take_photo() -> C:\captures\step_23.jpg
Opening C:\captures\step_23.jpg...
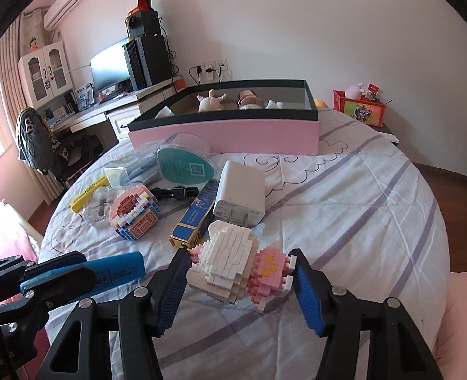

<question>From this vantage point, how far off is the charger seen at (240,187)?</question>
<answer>Roughly 16.5 centimeters.</answer>
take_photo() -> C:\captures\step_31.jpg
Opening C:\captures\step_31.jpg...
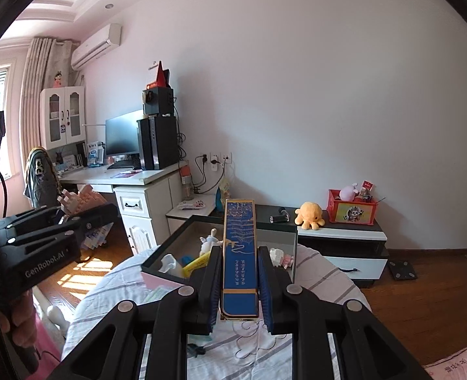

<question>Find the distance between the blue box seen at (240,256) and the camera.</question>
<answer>Roughly 10.0 centimeters.</answer>
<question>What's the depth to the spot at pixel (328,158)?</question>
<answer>Roughly 128.1 centimeters.</answer>
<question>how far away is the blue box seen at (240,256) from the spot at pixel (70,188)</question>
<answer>Roughly 205.8 centimeters.</answer>
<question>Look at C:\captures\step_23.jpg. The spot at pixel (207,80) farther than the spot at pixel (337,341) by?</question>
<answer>Roughly 126.7 centimeters.</answer>
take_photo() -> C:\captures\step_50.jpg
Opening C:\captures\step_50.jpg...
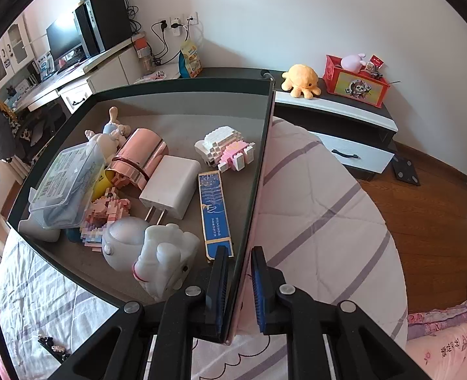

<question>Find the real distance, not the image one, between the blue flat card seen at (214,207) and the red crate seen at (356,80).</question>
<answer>Roughly 102.8 centimeters.</answer>
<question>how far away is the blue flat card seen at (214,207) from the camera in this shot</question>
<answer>Roughly 15.5 centimeters.</answer>
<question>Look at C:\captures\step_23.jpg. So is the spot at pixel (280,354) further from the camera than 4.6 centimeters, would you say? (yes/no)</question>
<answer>Yes.</answer>
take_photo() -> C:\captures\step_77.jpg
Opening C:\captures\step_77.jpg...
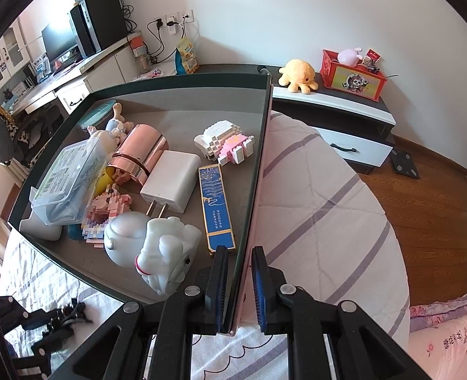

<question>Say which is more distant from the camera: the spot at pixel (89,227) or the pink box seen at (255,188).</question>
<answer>The spot at pixel (89,227).</answer>
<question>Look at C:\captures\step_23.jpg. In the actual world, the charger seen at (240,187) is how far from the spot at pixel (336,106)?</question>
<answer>Roughly 126.0 centimeters.</answer>
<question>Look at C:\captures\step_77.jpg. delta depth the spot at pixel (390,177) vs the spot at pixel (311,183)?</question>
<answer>Roughly 84.2 centimeters.</answer>
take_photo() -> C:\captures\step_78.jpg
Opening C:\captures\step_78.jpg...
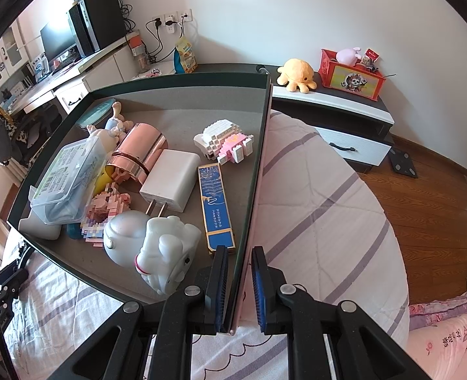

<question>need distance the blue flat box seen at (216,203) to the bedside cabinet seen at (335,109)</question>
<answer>Roughly 88.6 centimeters.</answer>
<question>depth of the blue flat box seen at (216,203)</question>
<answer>Roughly 15.5 centimeters.</answer>
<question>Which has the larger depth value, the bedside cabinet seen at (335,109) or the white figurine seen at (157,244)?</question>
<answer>The bedside cabinet.</answer>
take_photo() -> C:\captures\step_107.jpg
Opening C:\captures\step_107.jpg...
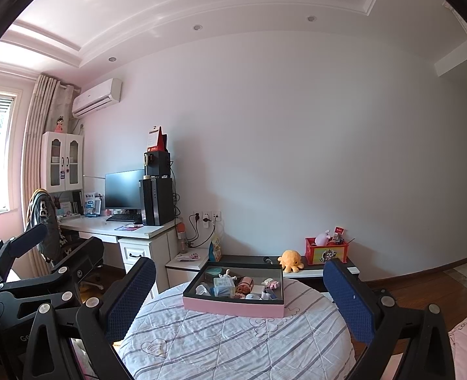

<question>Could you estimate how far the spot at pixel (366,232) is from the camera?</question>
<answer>Roughly 149.0 centimeters.</answer>
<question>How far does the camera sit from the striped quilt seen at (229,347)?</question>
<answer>Roughly 34.2 centimeters.</answer>
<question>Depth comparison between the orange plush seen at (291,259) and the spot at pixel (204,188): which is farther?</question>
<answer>The spot at pixel (204,188).</answer>
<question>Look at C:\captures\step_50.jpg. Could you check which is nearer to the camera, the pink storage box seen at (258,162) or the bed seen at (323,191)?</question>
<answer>The pink storage box.</answer>
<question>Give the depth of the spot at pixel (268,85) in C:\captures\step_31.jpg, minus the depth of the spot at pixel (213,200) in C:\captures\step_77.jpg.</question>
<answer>109.8 centimeters.</answer>
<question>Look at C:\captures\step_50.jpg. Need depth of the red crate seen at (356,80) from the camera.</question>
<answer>Roughly 75.3 centimeters.</answer>
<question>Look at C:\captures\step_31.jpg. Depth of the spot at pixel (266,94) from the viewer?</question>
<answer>Roughly 127.9 centimeters.</answer>
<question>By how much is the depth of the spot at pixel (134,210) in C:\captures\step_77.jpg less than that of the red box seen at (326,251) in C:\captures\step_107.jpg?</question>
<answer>119.6 centimeters.</answer>
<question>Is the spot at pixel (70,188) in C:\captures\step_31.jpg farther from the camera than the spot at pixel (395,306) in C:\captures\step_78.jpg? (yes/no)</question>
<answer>Yes.</answer>
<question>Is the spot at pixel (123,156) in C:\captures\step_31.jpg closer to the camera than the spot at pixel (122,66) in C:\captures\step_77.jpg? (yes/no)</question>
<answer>No.</answer>
